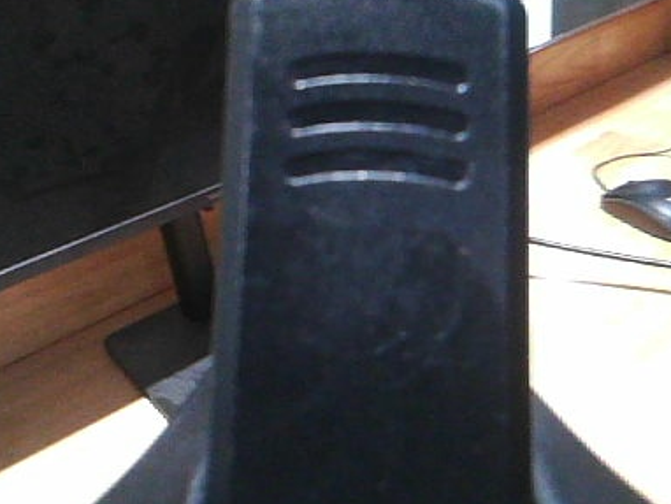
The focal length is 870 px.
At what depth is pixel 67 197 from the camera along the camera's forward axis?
1.823 feet

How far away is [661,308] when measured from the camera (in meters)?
0.680

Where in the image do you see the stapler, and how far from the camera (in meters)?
[369,313], 0.080 meters

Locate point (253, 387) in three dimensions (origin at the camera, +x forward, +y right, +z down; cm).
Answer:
(7.9, -0.7, 1.2)

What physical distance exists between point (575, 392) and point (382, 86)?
56.1 centimetres

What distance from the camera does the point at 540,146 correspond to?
98.5 centimetres

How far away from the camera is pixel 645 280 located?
2.373ft

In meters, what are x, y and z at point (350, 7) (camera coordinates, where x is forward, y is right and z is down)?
(0.085, 0.001, -0.024)

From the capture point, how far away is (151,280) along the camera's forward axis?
814 millimetres

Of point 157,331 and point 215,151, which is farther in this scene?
point 157,331

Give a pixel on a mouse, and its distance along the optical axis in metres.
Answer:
[654,204], 0.793 metres

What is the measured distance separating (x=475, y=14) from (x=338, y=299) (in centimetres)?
3.1

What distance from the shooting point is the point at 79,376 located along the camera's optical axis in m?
0.727

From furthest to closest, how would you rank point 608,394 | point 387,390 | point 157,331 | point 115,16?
point 157,331
point 608,394
point 115,16
point 387,390

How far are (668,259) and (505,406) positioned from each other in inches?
28.64

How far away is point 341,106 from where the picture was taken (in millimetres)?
83

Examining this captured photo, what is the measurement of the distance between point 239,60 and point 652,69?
1.163m

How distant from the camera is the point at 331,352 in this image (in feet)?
0.259

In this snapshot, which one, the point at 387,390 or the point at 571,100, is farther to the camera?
the point at 571,100
